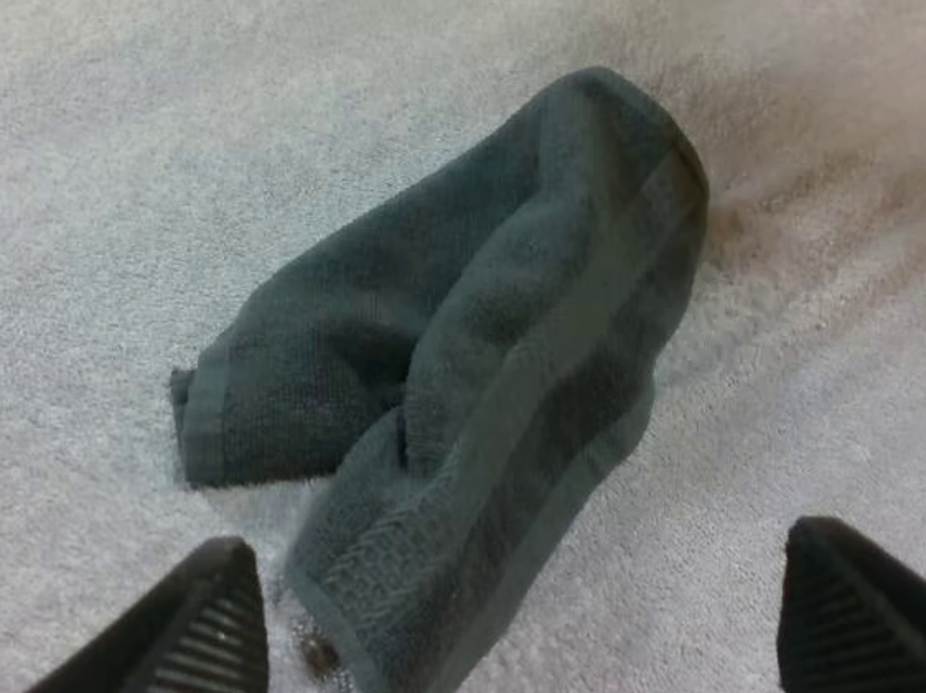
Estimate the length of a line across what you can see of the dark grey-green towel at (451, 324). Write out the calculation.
Real size ≈ 15.7 cm
Edges: (364, 216), (588, 496)
Size in pixels = √((588 - 364)² + (496 - 216)²) = 359 px
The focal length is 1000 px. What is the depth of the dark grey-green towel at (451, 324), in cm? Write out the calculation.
Distance = focal length × real size / size in pixels = 1000 × 15.7 / 359 = 43.7 cm
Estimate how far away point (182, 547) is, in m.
0.354
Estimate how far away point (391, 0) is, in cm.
55.2
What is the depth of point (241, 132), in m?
0.476
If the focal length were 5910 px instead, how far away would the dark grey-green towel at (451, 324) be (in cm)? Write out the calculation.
Distance = focal length × real size / size in pixels = 5910 × 15.7 / 359 = 258.5 cm
